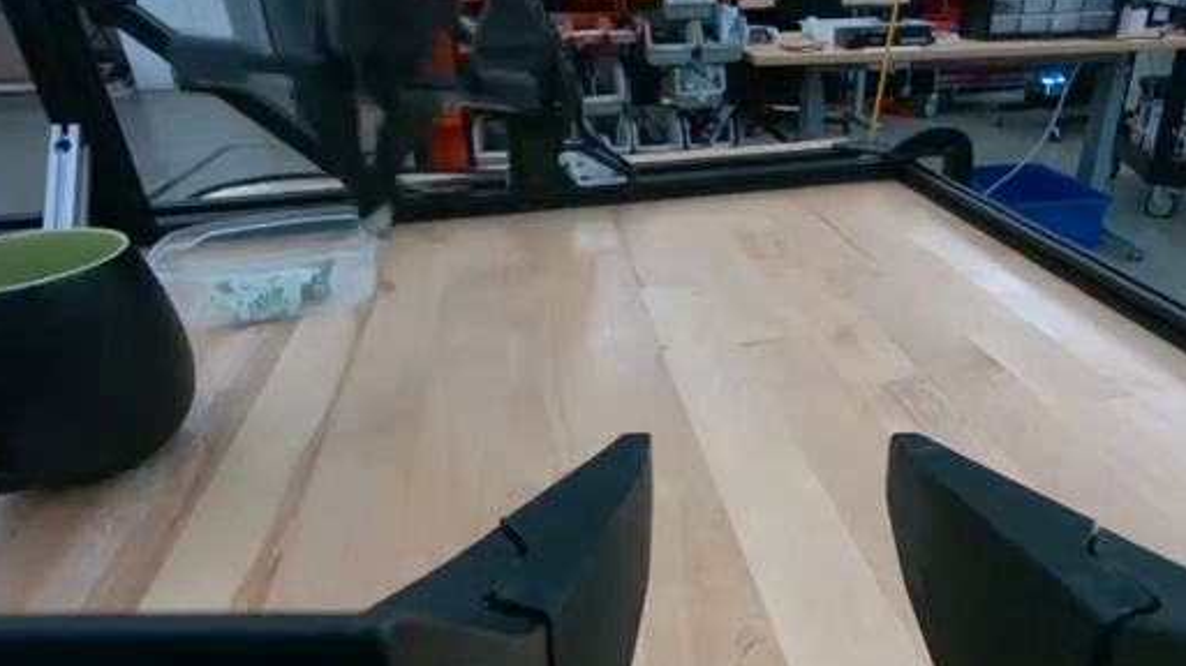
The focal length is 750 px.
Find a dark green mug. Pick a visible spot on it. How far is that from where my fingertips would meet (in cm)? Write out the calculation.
Where the fingertips would meet: at (767, 460), depth ≈ 10.9 cm
Dark green mug: at (72, 352), depth ≈ 32.0 cm
Ahead = object depth − fingertip depth = 32.0 − 10.9 = 21.1 cm
Right of the fingertips ≈ -27.9 cm
Down from the fingertips ≈ -1.0 cm
Total distance = √(ahead² + right² + down²) = √(21.1² + (-27.9)² + (-1.0)²) = 35.0 cm
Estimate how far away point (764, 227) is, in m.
0.65
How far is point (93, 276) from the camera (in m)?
0.32
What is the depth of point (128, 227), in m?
0.64
